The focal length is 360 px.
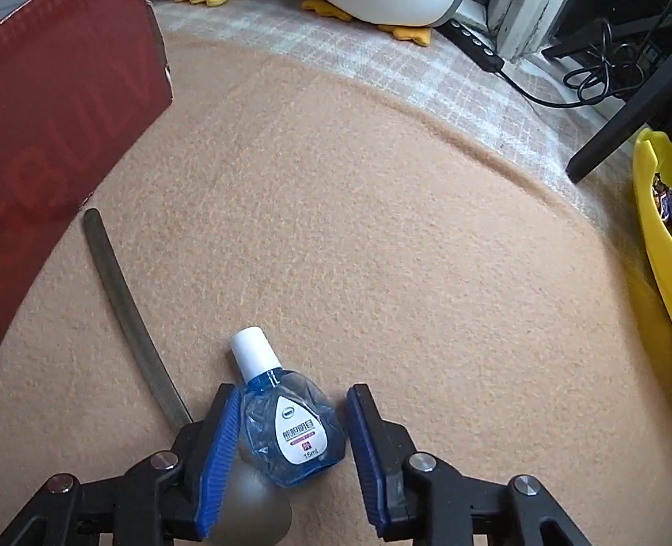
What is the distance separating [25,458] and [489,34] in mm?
440

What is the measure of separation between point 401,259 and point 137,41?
15.7 centimetres

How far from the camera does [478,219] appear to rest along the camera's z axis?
0.166 m

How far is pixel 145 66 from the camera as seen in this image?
13.4 cm

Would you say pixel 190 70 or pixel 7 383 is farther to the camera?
pixel 190 70

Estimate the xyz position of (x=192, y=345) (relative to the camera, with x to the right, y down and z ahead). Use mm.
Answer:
(-54, 27, 124)

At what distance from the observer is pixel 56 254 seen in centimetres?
12.8

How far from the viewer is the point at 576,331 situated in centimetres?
15.3

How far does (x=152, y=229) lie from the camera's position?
140 mm

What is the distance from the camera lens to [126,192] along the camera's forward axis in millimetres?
145

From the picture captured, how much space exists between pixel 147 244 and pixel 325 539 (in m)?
0.140

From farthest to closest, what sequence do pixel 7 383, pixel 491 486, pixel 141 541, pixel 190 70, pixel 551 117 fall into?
pixel 551 117, pixel 190 70, pixel 7 383, pixel 491 486, pixel 141 541

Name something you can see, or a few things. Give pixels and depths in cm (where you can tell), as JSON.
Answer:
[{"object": "black stand leg", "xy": [637, 110]}, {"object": "metal spoon", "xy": [124, 294], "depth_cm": 12.7}, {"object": "blue eye-drop bottle", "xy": [291, 432], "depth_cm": 10.4}]

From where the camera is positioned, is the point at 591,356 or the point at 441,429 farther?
the point at 591,356

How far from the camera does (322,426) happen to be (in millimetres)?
108

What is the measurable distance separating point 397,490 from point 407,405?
0.063 m

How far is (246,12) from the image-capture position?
224 mm

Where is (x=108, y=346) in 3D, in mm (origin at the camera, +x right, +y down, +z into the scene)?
(-90, 28, 118)
